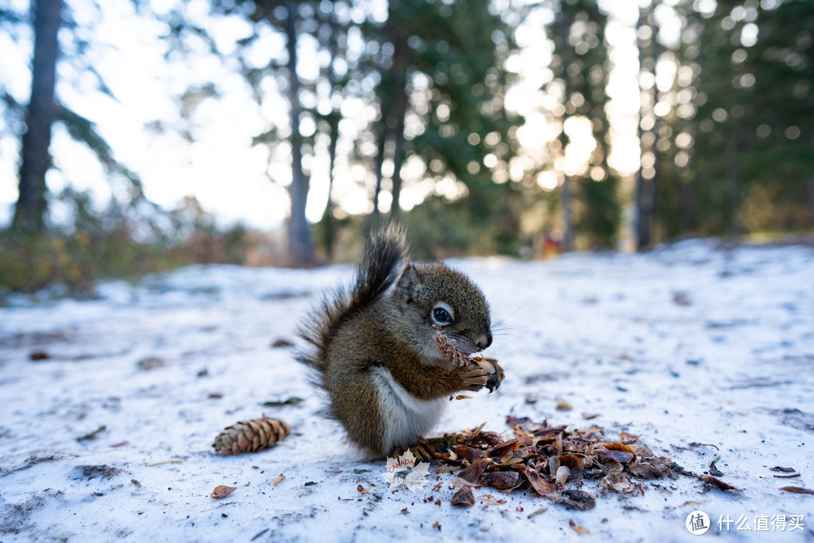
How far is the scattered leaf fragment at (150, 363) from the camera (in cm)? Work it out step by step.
Edge pixels: (137, 366), (162, 359)
Physical size ≈ 2.1 cm
Apparent size = √((162 - 137)² + (366 - 359)²) = 26 px
Focal length ≈ 680 px
Distance = focal length · physical size / apparent size = 680 · 2.1 / 26 = 54.9 cm
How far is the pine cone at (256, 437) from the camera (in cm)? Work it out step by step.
Edge pixels: (212, 446), (289, 426)
Physical size ≈ 4.2 cm
Apparent size = √((289 - 212)² + (446 - 426)²) = 80 px
Distance = focal length · physical size / apparent size = 680 · 4.2 / 80 = 35.7 cm
